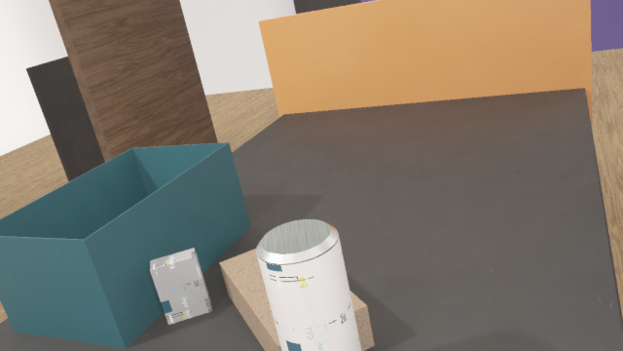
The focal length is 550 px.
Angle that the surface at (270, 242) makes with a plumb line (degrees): 90
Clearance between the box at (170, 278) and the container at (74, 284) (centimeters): 1.0
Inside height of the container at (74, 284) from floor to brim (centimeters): 11.1
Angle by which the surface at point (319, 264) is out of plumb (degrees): 0
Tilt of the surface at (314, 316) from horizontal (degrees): 90
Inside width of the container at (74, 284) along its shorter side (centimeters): 15.1
